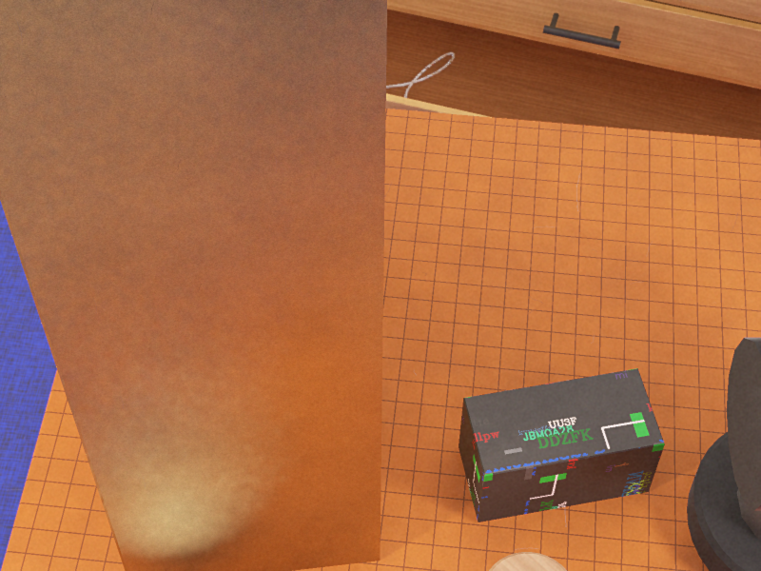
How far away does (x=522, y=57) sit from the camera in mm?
2085

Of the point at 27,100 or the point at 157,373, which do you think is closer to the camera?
the point at 27,100

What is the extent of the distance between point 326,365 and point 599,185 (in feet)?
1.60

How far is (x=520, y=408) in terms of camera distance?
1.01 m

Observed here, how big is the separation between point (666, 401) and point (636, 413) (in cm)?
9.9

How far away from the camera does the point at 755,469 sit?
2.964ft

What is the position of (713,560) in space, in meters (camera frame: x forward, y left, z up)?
(1.001, -0.231, -0.190)

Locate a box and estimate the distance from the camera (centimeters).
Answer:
[558, 444], 99.4 centimeters

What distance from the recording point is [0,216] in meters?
2.23

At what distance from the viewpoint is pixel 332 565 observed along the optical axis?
1.02 m

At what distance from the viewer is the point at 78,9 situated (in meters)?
0.56

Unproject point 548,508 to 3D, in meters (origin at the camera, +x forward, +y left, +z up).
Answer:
(1.043, -0.121, -0.161)

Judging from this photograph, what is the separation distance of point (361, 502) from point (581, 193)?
0.39 meters

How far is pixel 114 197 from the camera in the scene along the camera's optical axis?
66.1cm

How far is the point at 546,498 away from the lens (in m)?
1.03

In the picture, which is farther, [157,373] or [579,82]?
[579,82]

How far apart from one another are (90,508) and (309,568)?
6.54 inches

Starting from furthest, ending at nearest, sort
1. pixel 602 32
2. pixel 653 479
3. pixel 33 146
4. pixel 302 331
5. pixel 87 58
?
pixel 602 32 → pixel 653 479 → pixel 302 331 → pixel 33 146 → pixel 87 58
